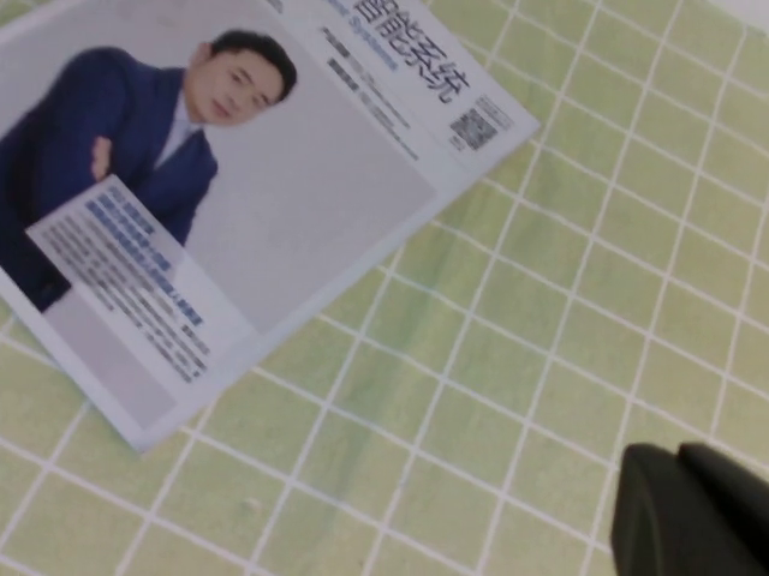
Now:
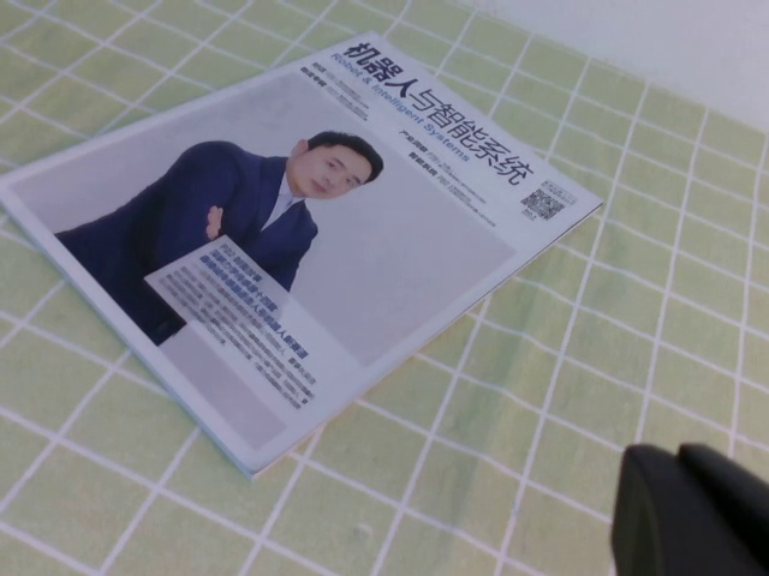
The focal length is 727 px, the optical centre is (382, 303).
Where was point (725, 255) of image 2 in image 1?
[664, 188]
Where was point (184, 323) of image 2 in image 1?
[69, 286]
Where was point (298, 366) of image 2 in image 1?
[191, 335]
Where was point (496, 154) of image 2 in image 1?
[430, 59]
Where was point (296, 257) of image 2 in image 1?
[192, 203]
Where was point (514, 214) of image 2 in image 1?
[441, 142]
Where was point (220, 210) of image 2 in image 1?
[108, 142]
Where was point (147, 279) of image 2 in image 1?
[28, 232]
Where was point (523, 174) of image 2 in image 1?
[457, 88]
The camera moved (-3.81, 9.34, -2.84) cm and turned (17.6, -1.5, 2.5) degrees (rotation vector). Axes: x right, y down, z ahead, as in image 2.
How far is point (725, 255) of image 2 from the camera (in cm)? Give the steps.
In image 1: (664, 188)
Lens distortion: small
Corrected for the turn = (664, 188) rotated by (-17.6, 1.5, -2.5) degrees = (685, 400)
Shift in y = 400 − 255 = 145 px
Pixels from centre = 400 − 303 = 97 px
Depth = (focal length × move down − pixels from centre × move ahead) ÷ shift = (727 × 9.34 − 97 × (-2.84)) ÷ 145 = (6790.18 − (-275.48)) ÷ 145 = 7065.66 ÷ 145 = 48.7 cm
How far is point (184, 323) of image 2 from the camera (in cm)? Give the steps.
In image 1: (69, 286)
Lens distortion: small
Corrected for the turn = (69, 286) rotated by (-17.6, 1.5, -2.5) degrees = (83, 528)
Shift in y = 528 − 323 = 205 px
Pixels from centre = 528 − 303 = 225 px
Depth = (focal length × move down − pixels from centre × move ahead) ÷ shift = (727 × 9.34 − 225 × (-2.84)) ÷ 205 = (6790.18 − (-639)) ÷ 205 = 7429.18 ÷ 205 = 36.2 cm
